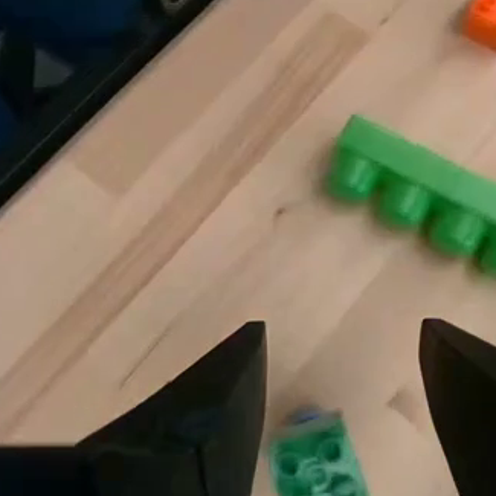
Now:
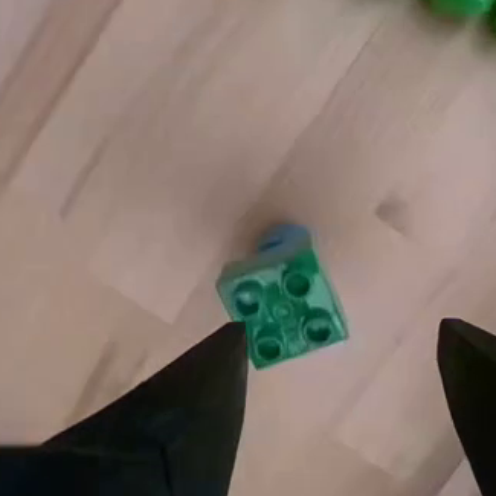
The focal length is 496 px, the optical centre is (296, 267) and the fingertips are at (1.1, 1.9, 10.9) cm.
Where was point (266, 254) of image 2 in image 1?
[303, 426]
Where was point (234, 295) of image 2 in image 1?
[277, 455]
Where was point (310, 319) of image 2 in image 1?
[339, 484]
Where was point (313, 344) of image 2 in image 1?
out of view
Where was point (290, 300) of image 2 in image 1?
[323, 465]
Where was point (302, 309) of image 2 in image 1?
[333, 473]
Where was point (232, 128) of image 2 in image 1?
[275, 324]
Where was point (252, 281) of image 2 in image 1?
[293, 446]
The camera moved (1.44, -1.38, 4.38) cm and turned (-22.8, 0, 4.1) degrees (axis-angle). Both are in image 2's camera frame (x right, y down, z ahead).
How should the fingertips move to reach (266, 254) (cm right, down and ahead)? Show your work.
Same point in image 1: (303, 426)
Lens distortion: small
Corrected for the turn = (303, 426) rotated by (22.8, 0, -4.1) degrees = (307, 223)
Parallax in x = 307 - 266 = 41 px
Pixels from centre = 307 - 296 = 11 px
Depth = (focal length × move right - pixels from centre × move ahead) / parallax = (496 × 1.44 - 11 × 4.38) / 41 = (714.24 - 48.18) / 41 = 666.06 / 41 = 16.2 cm
Right of the camera = (x - centre x) × depth / focal length = (266 - 296) × 16.2 / 496 = -1.0 cm
Down from the camera = (y - centre y) × depth / focal length = (254 - 267) × 16.2 / 496 = -0.4 cm
From the fingertips = (right, down, depth) - fingertips = (-1.0, -0.4, 16.2) - (1.1, 1.9, 10.9) = (-2.1, -2.3, 5.3) cm
Between the fingers? no
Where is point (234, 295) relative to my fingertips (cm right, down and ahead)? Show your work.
Same point in image 1: (277, 455)
Lens distortion: small
Corrected for the turn = (277, 455) rotated by (22.8, 0, -4.1) degrees = (284, 250)
Parallax in x = 284 - 234 = 50 px
Pixels from centre = 284 - 296 = -12 px
Depth = (focal length × move right - pixels from centre × move ahead) / parallax = (496 × 1.44 - (-12) × 4.38) / 50 = (714.24 - (-52.56)) / 50 = 766.8 / 50 = 15.3 cm
Right of the camera = (x - centre x) × depth / focal length = (234 - 296) × 15.3 / 496 = -1.9 cm
Down from the camera = (y - centre y) × depth / focal length = (295 - 267) × 15.3 / 496 = 0.9 cm
From the fingertips = (right, down, depth) - fingertips = (-1.9, 0.9, 15.3) - (1.1, 1.9, 10.9) = (-3.0, -1.0, 4.4) cm
Between the fingers? no
